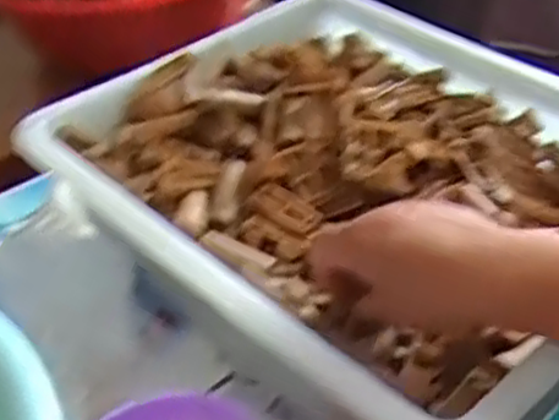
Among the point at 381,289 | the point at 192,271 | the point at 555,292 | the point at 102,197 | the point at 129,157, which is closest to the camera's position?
the point at 555,292

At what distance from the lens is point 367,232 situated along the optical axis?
458mm

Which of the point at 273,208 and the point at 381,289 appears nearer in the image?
the point at 381,289

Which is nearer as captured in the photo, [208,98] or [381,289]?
[381,289]

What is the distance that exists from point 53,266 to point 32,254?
0.02 metres

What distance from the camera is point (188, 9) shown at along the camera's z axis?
86.9cm

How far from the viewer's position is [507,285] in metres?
0.42

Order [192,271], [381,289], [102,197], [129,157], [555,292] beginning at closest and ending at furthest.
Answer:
[555,292] < [381,289] < [192,271] < [102,197] < [129,157]

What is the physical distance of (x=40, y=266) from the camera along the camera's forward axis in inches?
24.03

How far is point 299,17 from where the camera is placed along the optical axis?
2.487ft

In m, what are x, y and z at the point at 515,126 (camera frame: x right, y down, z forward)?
(0.178, -0.063, 0.631)

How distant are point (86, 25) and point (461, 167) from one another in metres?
0.45

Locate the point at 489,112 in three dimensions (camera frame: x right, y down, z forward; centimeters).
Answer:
(15.5, -7.2, 61.7)

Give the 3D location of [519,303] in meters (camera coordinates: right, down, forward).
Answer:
(0.120, 0.046, 0.418)

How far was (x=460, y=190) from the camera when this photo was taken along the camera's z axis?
1.854 ft

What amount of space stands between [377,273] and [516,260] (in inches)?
3.04

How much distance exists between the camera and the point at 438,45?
0.69m

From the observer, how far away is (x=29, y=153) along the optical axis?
0.61m

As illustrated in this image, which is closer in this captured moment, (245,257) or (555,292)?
(555,292)

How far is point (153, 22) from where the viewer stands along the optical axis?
86.5cm

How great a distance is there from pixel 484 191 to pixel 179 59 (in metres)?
0.27

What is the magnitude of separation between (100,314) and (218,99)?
0.584 ft

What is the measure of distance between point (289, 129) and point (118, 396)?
0.735 ft
